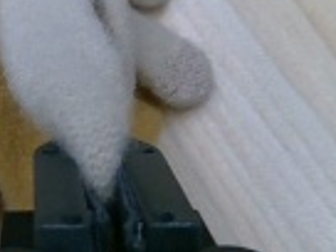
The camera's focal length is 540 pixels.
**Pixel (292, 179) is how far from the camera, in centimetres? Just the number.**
18.2

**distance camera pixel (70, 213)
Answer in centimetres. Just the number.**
7.9

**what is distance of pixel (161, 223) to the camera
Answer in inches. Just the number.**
3.1

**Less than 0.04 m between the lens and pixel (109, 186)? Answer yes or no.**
no

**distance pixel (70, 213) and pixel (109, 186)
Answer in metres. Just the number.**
0.017

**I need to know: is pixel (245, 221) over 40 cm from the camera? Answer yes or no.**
no

